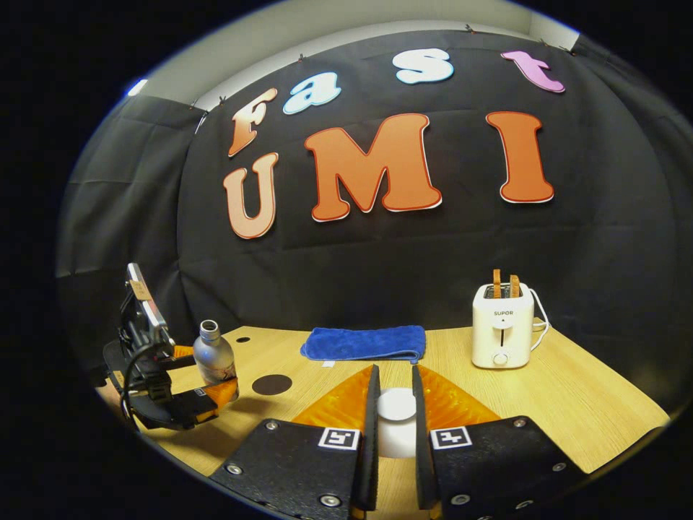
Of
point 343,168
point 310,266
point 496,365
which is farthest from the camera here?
point 310,266

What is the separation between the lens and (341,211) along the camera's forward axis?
0.632m

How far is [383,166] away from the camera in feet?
1.833

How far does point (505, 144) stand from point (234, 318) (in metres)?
1.208

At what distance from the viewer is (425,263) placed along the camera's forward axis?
0.572 meters

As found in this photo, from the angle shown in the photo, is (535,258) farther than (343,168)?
No

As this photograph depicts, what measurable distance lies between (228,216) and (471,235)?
87.1 cm

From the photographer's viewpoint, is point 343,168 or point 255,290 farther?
point 255,290

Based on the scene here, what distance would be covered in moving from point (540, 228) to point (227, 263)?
1.081 m

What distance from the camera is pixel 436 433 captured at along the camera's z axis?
59 mm

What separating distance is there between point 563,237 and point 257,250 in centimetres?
95.8

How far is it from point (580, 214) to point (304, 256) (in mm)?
822

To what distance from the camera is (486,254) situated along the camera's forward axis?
50.1 centimetres

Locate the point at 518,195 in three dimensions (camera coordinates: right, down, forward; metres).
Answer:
(0.412, -0.189, 0.426)

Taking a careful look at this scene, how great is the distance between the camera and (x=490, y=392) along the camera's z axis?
10.89 inches

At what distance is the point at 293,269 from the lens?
737 millimetres

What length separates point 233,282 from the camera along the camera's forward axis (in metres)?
0.869

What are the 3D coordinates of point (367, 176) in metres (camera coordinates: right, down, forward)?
(0.049, -0.255, 0.581)

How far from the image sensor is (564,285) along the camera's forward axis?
40.5 centimetres

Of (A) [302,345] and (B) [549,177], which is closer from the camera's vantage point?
(B) [549,177]

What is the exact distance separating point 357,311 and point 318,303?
5.30 inches

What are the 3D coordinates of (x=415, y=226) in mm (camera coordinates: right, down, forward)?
(174, -99, 562)

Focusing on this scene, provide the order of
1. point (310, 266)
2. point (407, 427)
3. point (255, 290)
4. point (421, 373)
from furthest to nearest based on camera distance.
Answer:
point (255, 290), point (310, 266), point (421, 373), point (407, 427)
